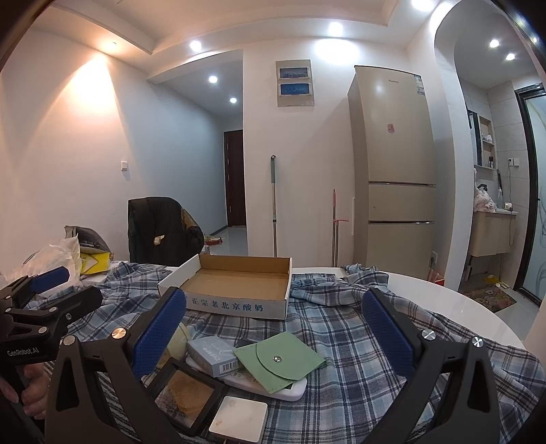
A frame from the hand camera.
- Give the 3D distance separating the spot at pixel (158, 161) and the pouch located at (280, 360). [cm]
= 274.6
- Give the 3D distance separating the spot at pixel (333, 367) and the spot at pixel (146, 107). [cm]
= 281.8
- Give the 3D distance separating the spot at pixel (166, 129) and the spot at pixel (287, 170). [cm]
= 190.3
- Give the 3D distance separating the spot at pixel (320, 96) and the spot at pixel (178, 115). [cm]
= 219.0
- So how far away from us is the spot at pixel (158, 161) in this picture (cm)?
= 230.3
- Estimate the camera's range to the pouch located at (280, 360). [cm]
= 20.2
